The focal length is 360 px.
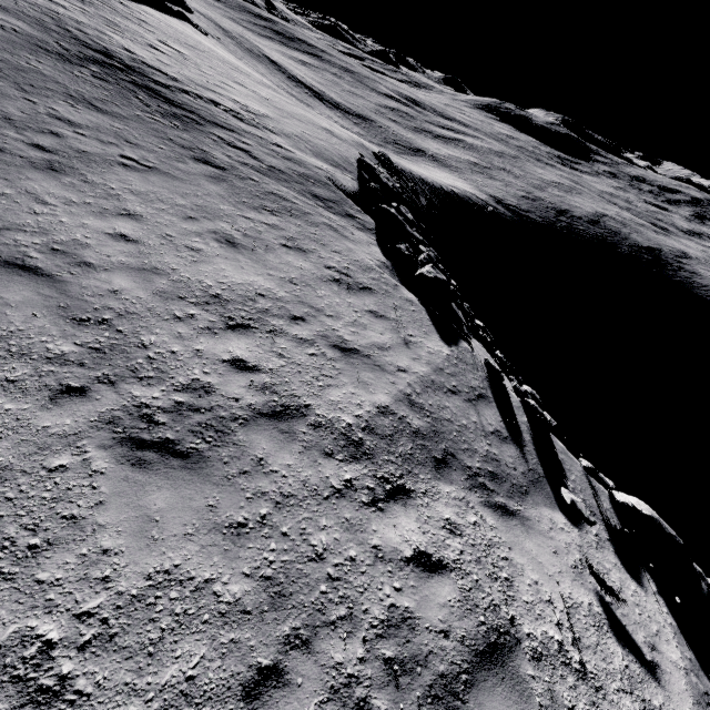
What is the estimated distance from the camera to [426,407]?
24.1 ft

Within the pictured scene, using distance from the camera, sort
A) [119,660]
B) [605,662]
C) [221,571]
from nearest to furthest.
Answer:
1. [119,660]
2. [221,571]
3. [605,662]

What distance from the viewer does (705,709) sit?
5.21 m

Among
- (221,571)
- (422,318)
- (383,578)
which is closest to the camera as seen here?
(221,571)

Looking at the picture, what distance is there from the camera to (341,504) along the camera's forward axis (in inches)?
193

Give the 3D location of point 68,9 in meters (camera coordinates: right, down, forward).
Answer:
(-14.54, -17.52, 18.00)

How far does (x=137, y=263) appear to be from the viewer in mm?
6992

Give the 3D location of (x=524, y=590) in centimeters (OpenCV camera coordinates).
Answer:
(248, 346, 521)

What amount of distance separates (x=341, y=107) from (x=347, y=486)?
8411 centimetres

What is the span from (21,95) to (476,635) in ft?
54.0

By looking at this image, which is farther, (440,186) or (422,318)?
(440,186)

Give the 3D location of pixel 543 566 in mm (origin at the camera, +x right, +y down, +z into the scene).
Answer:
(3087, 3470, 5828)

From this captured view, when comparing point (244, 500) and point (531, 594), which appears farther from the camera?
point (531, 594)

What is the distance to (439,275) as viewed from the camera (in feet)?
37.1

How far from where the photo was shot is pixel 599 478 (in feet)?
26.4

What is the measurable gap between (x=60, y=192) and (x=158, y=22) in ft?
99.9

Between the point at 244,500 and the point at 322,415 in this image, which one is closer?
the point at 244,500

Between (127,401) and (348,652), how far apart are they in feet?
13.5

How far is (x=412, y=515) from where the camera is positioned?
5297 millimetres

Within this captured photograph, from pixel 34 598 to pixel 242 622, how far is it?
73.8 inches

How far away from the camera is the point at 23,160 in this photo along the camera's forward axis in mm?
8094

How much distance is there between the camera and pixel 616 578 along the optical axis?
6.55m

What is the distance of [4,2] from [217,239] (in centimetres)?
1746
